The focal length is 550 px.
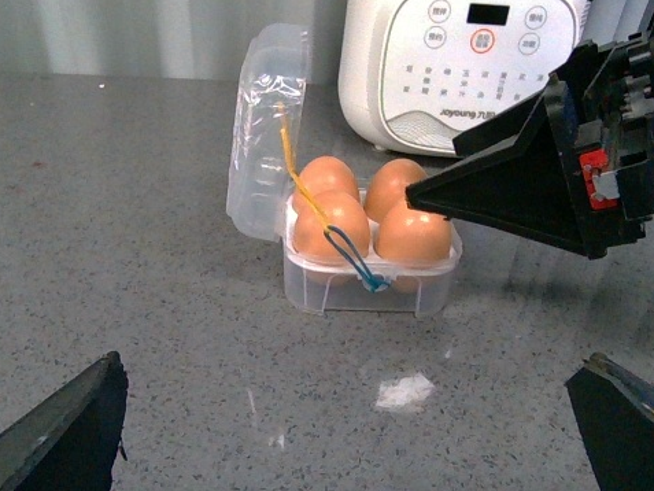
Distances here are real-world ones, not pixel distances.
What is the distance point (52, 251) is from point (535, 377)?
296 millimetres

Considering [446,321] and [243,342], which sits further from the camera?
[446,321]

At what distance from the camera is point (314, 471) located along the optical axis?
22.1 cm

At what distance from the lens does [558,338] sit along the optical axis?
1.011 ft

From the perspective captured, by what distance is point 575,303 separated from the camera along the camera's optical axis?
339 millimetres

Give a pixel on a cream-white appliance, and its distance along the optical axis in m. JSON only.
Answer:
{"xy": [465, 44], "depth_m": 0.437}

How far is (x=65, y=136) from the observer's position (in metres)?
0.517

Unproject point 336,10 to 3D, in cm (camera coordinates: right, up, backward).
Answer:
(1.1, 29.2, -68.7)

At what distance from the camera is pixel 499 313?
32.4 centimetres

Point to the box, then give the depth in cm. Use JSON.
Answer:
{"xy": [369, 288], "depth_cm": 30.0}

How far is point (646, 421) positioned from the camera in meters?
0.083

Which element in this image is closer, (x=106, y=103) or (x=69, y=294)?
(x=69, y=294)

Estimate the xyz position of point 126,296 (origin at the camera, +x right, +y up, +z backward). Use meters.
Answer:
(-0.115, -0.030, -0.308)

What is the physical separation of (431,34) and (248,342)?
29.0cm

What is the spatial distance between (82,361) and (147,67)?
1.797 ft

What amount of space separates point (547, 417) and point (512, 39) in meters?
0.302

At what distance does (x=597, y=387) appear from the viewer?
95 mm

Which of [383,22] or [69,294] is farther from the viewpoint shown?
[383,22]

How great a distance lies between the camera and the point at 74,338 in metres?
0.276
